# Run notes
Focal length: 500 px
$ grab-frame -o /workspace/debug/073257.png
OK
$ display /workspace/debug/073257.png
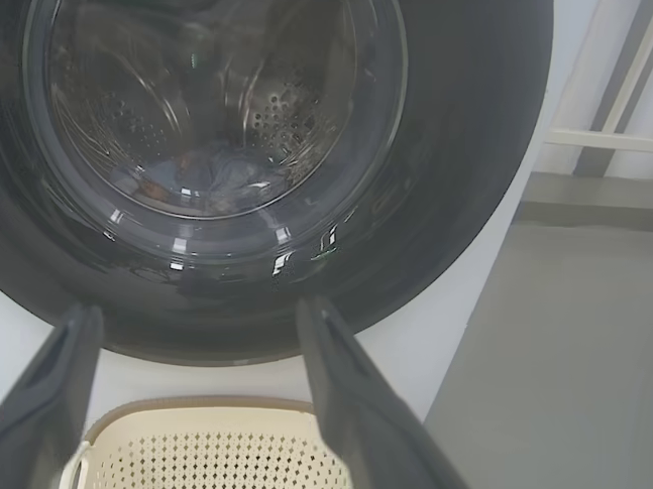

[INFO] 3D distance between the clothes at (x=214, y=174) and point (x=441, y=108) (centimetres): 19.2
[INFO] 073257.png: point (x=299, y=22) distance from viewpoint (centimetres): 37.7
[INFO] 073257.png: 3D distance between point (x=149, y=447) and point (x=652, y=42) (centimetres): 153.3
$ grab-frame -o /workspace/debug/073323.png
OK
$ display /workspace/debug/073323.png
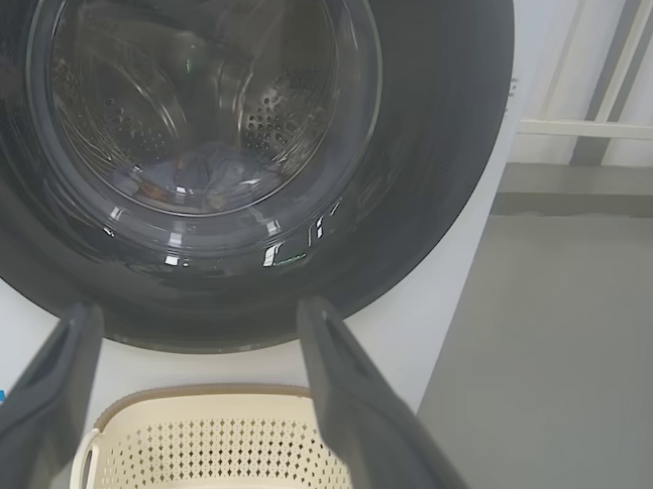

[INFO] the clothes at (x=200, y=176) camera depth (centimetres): 45.7
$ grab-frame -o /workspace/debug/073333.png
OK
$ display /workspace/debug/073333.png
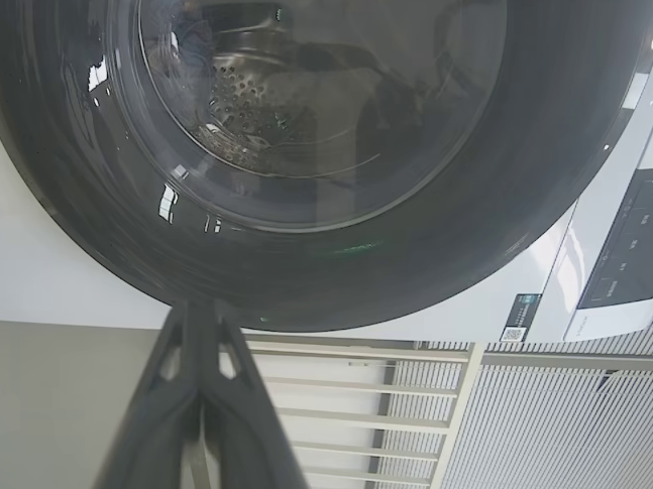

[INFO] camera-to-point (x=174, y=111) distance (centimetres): 40.6
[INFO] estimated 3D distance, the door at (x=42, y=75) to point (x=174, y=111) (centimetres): 11.4
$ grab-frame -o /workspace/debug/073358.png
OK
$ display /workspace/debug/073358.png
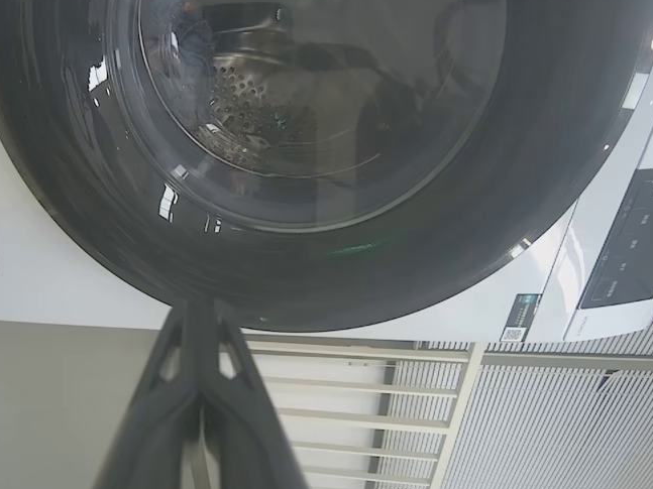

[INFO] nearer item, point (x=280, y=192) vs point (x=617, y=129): point (x=617, y=129)
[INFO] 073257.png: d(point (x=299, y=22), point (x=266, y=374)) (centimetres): 34.8
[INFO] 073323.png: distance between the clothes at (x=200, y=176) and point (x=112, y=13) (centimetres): 16.3
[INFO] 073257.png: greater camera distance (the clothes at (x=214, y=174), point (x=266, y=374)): point (x=266, y=374)
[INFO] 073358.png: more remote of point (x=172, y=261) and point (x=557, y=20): point (x=172, y=261)
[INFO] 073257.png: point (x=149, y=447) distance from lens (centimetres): 50.9
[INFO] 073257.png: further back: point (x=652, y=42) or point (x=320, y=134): point (x=652, y=42)
